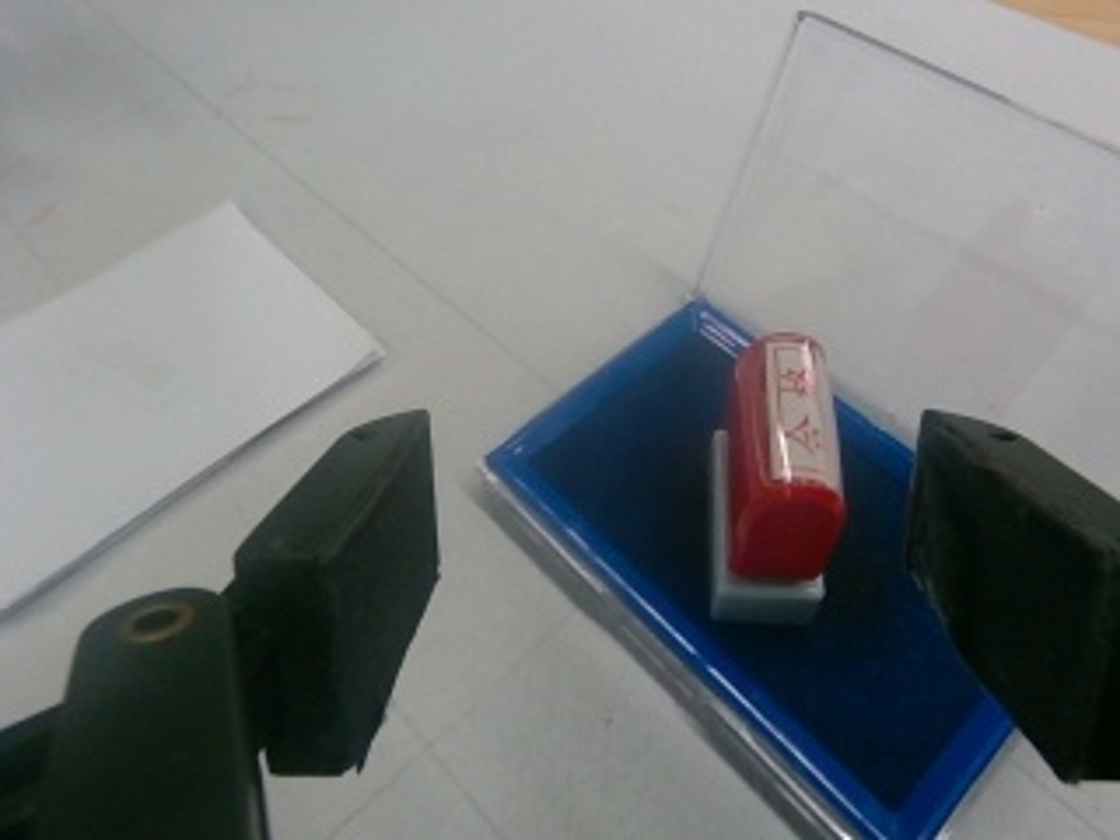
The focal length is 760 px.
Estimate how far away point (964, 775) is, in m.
0.156
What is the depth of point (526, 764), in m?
0.174
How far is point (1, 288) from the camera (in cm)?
27.0
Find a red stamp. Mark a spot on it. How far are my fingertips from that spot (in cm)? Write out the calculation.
Where the fingertips would meet: at (663, 477), depth ~ 11.2 cm
Red stamp: at (782, 460), depth ~ 14.4 cm
Forward = object depth - fingertip depth = 14.4 - 11.2 = 3.2 cm
Right of the fingertips ~ 2.5 cm
Down from the fingertips ~ -0.1 cm
Straight-line distance = sqrt(forward**2 + right**2 + down**2) = sqrt(3.2**2 + 2.5**2 + (-0.1)**2) = 4.1 cm
